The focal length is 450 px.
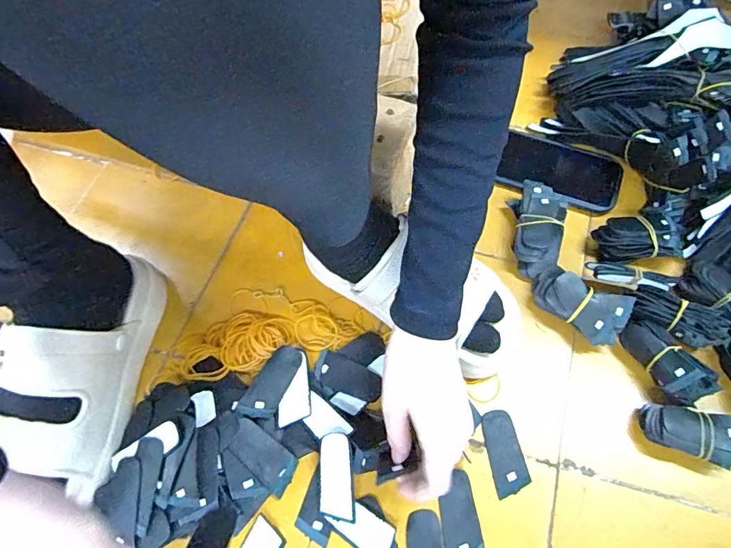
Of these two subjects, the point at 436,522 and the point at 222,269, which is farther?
the point at 222,269

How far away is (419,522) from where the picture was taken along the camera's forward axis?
38.7 centimetres

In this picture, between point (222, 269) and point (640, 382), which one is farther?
point (222, 269)

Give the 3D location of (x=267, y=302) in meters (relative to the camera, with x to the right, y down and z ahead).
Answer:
(-0.104, 0.031, 0.496)

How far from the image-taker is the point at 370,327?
0.472 metres

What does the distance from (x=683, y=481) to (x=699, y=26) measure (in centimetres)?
49.5

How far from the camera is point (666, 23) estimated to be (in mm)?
508

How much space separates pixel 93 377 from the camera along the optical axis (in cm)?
41.0

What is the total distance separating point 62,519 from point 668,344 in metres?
0.481

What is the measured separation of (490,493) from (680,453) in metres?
0.182

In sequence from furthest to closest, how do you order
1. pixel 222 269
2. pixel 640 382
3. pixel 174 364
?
pixel 222 269
pixel 174 364
pixel 640 382

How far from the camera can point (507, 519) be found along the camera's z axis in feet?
1.247

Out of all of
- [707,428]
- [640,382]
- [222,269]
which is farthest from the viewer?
[222,269]

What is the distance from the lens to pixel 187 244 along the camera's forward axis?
539mm

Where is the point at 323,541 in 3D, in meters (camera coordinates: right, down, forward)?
(-0.035, 0.230, 0.390)

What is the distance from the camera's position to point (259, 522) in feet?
1.310

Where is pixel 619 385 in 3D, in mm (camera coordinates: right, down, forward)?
(254, 112, 421)

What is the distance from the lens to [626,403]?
412 mm

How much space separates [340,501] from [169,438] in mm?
158

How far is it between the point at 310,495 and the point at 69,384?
0.719ft

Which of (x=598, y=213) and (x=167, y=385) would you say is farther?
(x=598, y=213)

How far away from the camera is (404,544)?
381mm

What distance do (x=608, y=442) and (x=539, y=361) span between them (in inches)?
3.76
